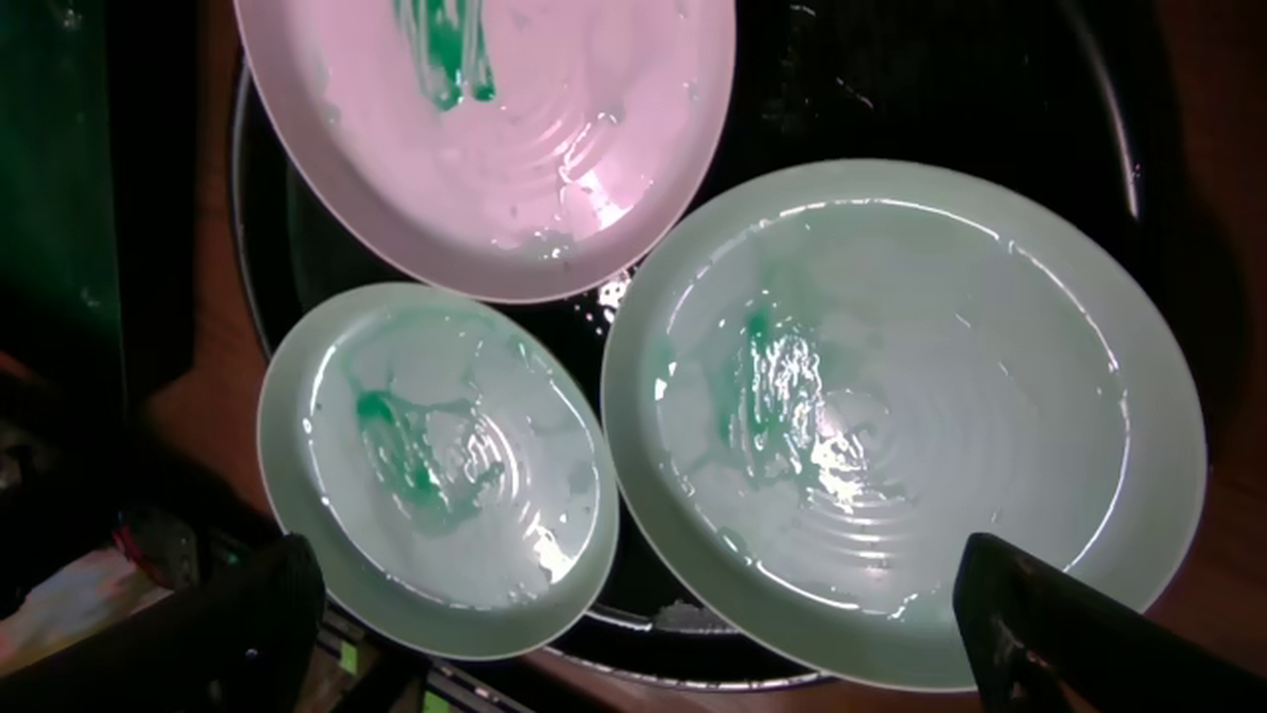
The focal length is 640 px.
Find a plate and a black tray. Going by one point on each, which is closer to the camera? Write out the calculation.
Plate: at (899, 383), depth ≈ 21.9 cm
Black tray: at (996, 90), depth ≈ 18.9 cm
Comparison: 18.9 < 21.9
Answer: black tray
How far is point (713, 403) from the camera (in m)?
0.252
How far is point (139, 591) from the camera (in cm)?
43.3
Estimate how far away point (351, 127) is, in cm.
25.7
